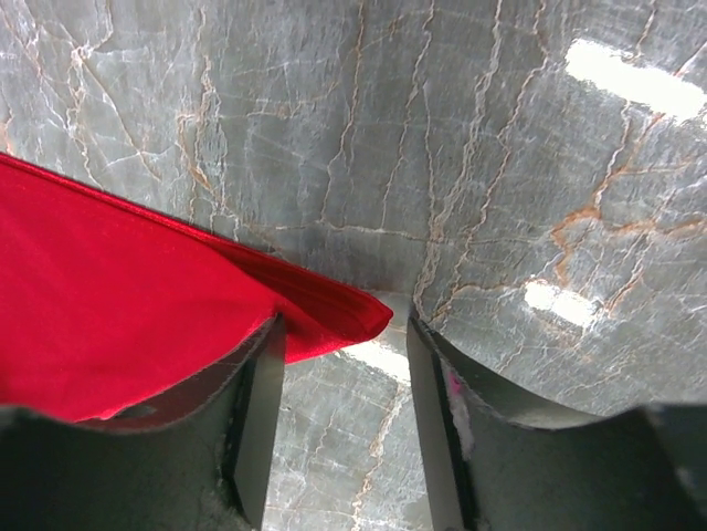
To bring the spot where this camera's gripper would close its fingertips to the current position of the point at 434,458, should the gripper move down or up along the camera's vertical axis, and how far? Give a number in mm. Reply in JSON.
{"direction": "down", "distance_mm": 25}

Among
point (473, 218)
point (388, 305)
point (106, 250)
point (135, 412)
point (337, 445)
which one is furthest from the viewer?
point (337, 445)

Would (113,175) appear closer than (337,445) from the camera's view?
Yes

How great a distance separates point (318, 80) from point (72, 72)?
8.8cm

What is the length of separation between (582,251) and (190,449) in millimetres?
113

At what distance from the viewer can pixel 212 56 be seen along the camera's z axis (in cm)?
12.7

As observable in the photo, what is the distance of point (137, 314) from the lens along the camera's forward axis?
0.182m

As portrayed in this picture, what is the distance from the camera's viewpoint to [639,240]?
0.386 feet

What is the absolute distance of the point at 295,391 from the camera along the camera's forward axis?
185 mm

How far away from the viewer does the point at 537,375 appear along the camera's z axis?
14.7 cm

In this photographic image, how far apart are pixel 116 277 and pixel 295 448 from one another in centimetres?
11.1

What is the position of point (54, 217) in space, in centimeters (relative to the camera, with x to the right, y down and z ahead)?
(-11.9, -2.0, 17.1)

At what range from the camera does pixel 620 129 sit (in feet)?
0.351

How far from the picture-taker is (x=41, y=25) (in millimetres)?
138

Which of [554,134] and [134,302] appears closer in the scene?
[554,134]

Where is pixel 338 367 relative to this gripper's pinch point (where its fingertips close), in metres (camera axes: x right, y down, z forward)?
(-0.003, 0.019, 0.022)

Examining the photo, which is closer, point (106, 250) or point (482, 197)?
point (482, 197)

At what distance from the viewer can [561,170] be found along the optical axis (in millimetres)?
115

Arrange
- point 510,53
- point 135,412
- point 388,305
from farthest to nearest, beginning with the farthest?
point 388,305 → point 510,53 → point 135,412

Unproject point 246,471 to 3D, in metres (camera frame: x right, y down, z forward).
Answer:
(-0.022, 0.043, 0.091)

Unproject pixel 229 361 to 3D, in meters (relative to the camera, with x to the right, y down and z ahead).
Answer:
(-0.029, 0.023, 0.103)

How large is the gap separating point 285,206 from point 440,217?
2.00 inches

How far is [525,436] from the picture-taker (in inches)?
1.94

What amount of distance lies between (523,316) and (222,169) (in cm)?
11.0

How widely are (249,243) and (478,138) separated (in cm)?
8.5

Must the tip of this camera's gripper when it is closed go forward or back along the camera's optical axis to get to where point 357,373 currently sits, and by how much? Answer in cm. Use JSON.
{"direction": "forward", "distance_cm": 2.1}

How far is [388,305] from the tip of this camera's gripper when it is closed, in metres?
0.016
